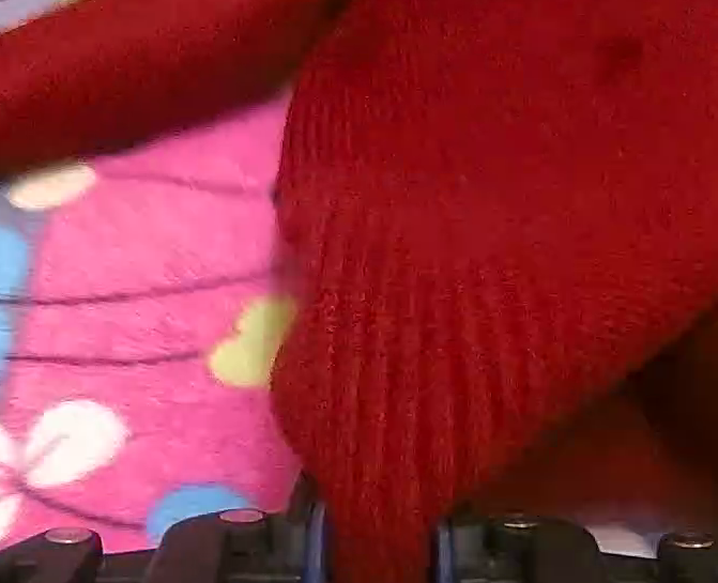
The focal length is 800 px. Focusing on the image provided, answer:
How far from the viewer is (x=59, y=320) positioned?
0.27 metres

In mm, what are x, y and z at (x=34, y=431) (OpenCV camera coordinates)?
(-108, 47, 248)

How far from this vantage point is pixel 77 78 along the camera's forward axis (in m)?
0.29

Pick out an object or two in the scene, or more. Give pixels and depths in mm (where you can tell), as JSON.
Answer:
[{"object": "fleece blanket", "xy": [104, 238], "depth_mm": 295}, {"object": "red knit sweater", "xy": [543, 131]}]

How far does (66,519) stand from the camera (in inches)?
9.16

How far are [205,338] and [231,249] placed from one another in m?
0.04

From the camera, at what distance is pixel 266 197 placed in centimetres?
31.1

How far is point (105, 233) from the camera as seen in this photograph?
0.975 feet

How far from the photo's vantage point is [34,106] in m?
0.29

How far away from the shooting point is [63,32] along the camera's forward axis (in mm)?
294

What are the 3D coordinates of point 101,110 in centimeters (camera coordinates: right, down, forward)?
(-10.2, -7.1, 29.9)

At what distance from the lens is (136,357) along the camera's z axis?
26.8cm
